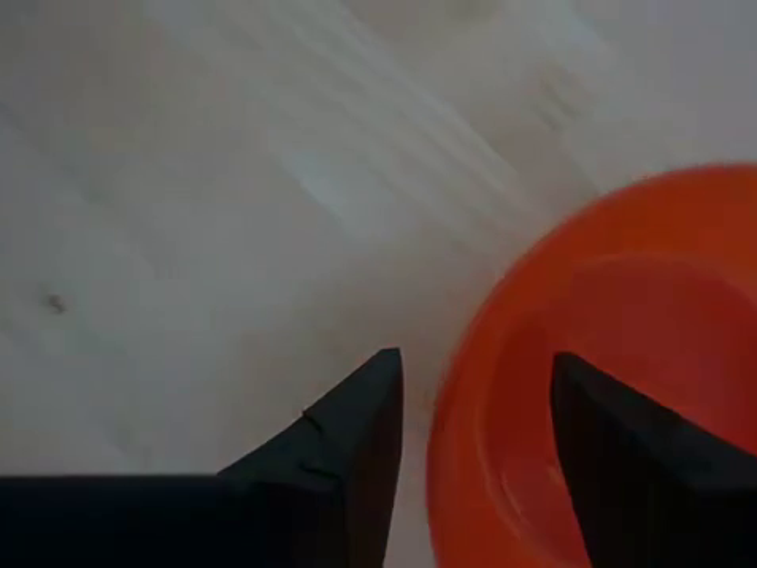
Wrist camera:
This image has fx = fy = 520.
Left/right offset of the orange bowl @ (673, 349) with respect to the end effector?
right: 0.059 m
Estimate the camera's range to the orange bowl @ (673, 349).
0.142 m
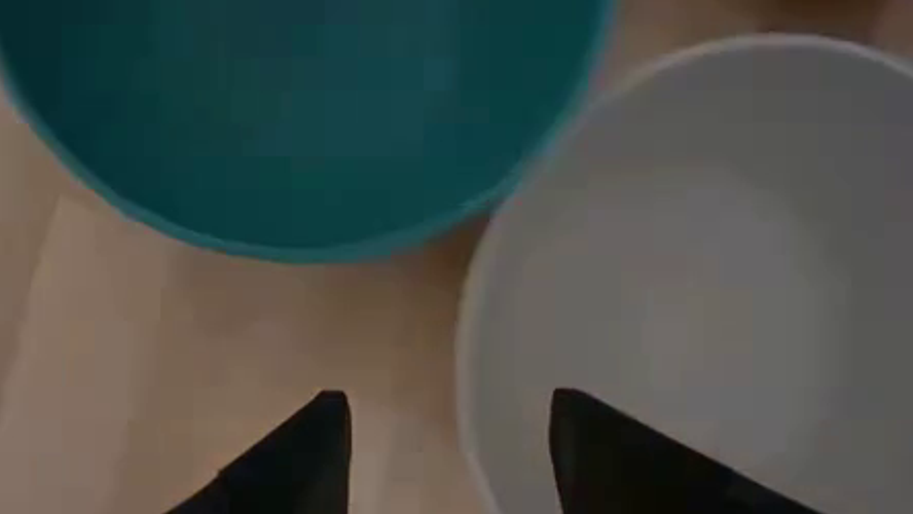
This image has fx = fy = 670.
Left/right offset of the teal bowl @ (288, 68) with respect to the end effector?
left: 0.043 m
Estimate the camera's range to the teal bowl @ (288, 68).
0.202 m
